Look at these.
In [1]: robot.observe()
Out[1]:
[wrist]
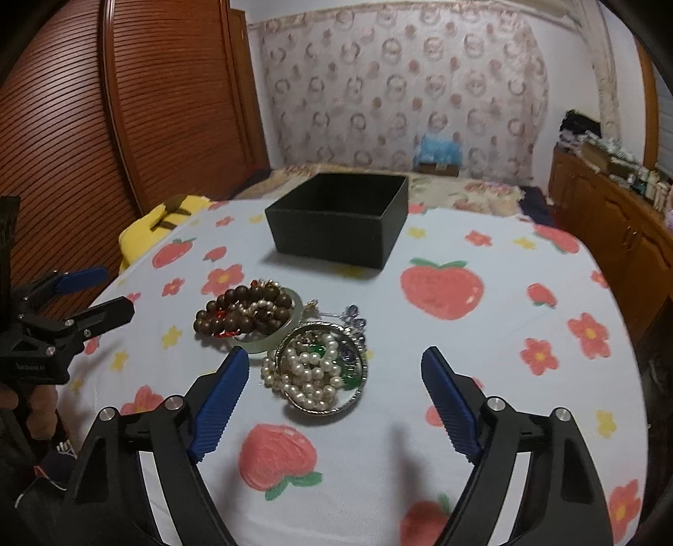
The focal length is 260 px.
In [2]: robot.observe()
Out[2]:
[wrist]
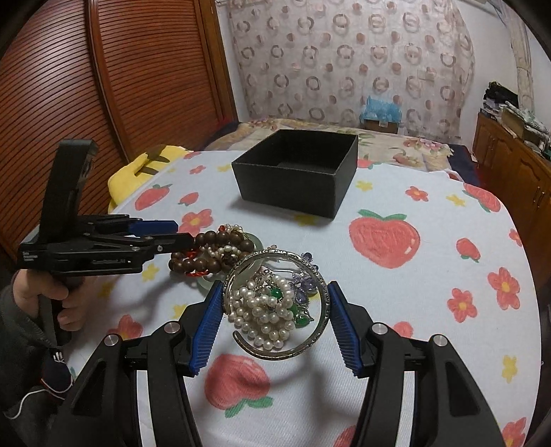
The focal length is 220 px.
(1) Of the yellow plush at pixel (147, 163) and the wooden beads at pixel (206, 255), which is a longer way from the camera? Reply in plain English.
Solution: Given the yellow plush at pixel (147, 163) and the wooden beads at pixel (206, 255), the farther one from the lens is the yellow plush.
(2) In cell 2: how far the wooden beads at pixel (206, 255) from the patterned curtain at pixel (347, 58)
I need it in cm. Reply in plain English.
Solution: A string stretched from the wooden beads at pixel (206, 255) to the patterned curtain at pixel (347, 58) would measure 206.9 cm.
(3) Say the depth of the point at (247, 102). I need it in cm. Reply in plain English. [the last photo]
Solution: Looking through the camera, the point at (247, 102) is about 213.0 cm away.
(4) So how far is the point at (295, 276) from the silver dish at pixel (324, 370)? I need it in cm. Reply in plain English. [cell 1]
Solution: From the point at (295, 276) to the silver dish at pixel (324, 370) it is 13.0 cm.
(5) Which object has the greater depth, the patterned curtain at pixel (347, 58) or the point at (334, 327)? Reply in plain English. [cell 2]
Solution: Of the patterned curtain at pixel (347, 58) and the point at (334, 327), the one with the larger depth is the patterned curtain at pixel (347, 58).
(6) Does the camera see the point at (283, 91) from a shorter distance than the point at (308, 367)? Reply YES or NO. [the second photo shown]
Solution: NO
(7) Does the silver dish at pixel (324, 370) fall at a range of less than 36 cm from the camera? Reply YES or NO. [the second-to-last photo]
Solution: YES
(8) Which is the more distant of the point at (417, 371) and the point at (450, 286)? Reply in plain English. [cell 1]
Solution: Of the point at (417, 371) and the point at (450, 286), the more remote from the camera is the point at (450, 286).
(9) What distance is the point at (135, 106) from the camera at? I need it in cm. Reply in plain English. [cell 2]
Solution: From the lens, the point at (135, 106) is about 72.3 cm away.
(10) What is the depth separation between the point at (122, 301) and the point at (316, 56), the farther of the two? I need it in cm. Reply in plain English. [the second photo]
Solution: The depth of the point at (316, 56) exceeds that of the point at (122, 301) by 133.3 cm.
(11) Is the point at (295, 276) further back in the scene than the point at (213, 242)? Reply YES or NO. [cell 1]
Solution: NO
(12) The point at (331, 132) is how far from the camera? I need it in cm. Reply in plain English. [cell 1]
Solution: The z-distance from the camera to the point at (331, 132) is 192.7 cm.
